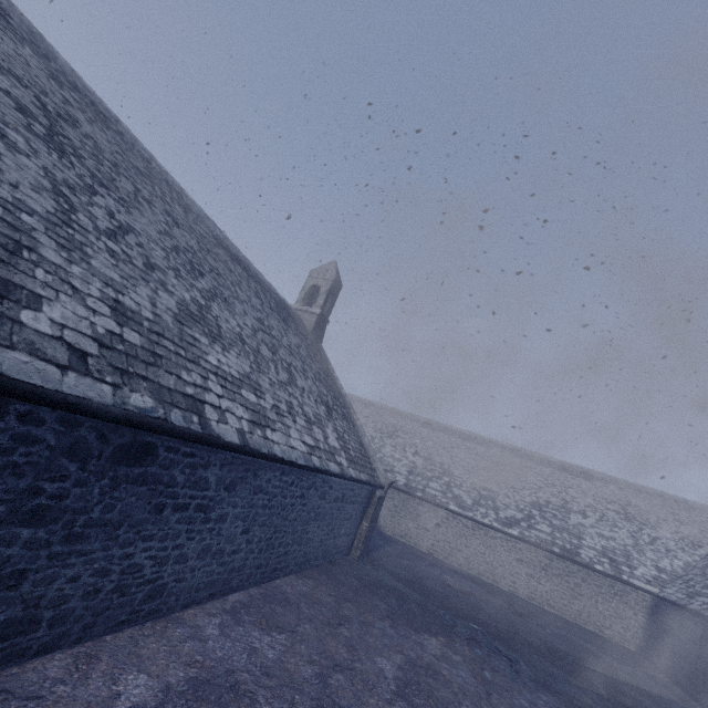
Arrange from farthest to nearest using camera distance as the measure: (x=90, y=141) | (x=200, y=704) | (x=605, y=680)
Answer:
1. (x=605, y=680)
2. (x=90, y=141)
3. (x=200, y=704)

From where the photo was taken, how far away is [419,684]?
22.1ft

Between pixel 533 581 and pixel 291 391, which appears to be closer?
pixel 291 391

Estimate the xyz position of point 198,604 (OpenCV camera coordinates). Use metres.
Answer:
(-2.82, 4.55, 6.43)

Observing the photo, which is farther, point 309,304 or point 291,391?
point 309,304

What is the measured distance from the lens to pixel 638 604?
17.8m

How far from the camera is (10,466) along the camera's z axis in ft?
11.3

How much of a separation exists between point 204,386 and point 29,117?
5063mm

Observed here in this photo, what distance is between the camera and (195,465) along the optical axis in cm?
558

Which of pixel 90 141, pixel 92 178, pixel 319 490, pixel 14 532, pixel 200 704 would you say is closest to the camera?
pixel 14 532

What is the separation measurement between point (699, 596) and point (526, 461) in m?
11.7

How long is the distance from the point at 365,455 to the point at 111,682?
1172 cm

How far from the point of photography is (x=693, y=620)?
14820mm

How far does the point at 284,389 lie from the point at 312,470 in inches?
93.0

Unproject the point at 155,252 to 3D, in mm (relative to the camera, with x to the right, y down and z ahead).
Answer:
(-3938, -2007, 7020)

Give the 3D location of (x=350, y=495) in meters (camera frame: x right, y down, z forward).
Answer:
(-0.14, 4.93, 12.37)

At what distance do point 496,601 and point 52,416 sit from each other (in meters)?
18.9

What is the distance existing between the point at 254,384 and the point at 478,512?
19.1 m

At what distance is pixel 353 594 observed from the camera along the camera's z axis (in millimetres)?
9953

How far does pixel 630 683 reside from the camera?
12.0 metres

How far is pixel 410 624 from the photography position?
946cm

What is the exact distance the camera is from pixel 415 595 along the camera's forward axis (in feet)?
39.8
